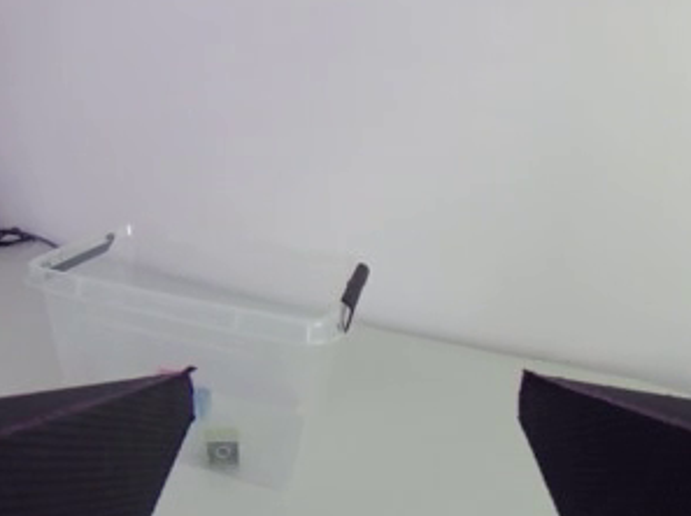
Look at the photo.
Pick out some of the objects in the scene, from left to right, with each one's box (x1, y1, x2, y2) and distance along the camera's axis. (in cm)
- clear plastic storage box: [28, 228, 368, 488], 37.3 cm
- small gray cube: [207, 442, 240, 467], 43.5 cm

